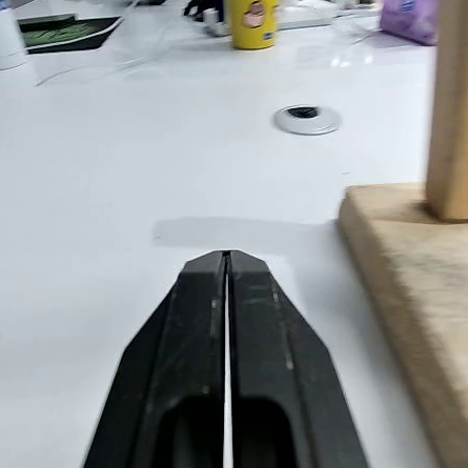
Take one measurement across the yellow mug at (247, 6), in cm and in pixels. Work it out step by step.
True size ≈ 7.2 cm
Endpoints: (225, 6), (278, 6)
Apparent size = 278 - 225 = 53 px
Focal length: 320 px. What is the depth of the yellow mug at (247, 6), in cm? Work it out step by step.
Depth = focal length × true size / apparent size = 320 × 7.2 / 53 = 43.5 cm
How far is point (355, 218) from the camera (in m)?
0.151
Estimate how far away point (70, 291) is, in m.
0.148
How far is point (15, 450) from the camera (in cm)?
10.1
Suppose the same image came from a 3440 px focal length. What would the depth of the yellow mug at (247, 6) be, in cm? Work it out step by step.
Depth = focal length × true size / apparent size = 3440 × 7.2 / 53 = 467.3 cm
